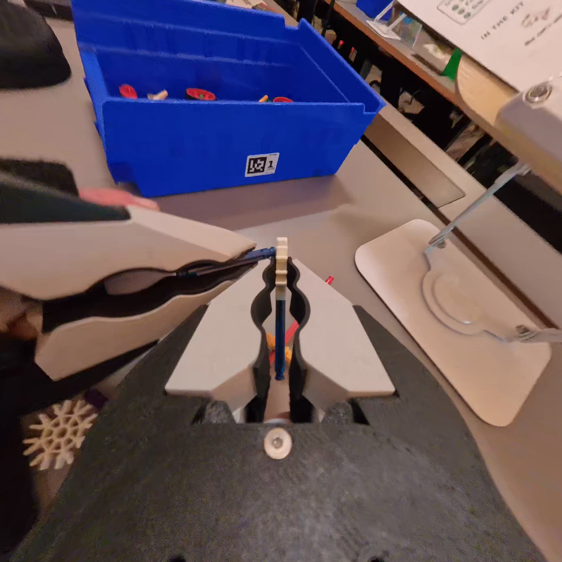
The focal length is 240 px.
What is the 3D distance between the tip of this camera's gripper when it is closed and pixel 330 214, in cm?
18.9

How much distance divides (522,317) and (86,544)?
1.387 ft

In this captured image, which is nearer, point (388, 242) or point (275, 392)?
point (275, 392)

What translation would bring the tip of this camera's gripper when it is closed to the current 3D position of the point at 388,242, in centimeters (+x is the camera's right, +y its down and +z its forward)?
(14.1, -3.5, 15.6)

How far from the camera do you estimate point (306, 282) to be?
10.7cm

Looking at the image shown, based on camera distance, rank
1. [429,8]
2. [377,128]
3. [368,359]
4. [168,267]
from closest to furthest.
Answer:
[368,359], [168,267], [429,8], [377,128]

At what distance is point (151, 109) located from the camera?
17.8 cm

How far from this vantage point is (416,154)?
0.446 m

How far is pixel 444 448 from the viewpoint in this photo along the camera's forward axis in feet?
0.172

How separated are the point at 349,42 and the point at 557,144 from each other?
2381 mm

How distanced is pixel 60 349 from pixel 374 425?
112 millimetres

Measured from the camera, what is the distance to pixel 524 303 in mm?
317

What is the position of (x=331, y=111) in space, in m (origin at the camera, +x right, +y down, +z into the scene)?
(0.052, -0.177, 0.246)

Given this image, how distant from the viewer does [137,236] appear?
87mm

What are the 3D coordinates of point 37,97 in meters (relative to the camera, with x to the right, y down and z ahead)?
(-0.297, -0.224, 0.288)

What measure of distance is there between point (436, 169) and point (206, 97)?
16.13 inches

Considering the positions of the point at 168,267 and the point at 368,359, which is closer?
the point at 368,359

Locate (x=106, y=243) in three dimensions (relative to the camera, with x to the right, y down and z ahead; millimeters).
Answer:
(-61, -13, 83)

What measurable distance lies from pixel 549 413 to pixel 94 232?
1.344 feet

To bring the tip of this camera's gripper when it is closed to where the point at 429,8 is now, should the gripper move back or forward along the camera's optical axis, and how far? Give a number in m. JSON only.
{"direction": "forward", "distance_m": 0.039}

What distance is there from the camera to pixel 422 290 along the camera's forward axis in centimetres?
27.7

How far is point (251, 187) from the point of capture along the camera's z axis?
30.2cm

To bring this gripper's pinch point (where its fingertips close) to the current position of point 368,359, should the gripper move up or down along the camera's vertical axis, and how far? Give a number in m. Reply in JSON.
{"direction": "down", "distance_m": 0.039}

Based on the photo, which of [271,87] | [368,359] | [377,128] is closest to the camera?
[368,359]

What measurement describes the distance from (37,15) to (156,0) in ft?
0.556

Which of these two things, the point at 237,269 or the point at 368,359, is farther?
the point at 237,269

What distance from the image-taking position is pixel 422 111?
1.605m
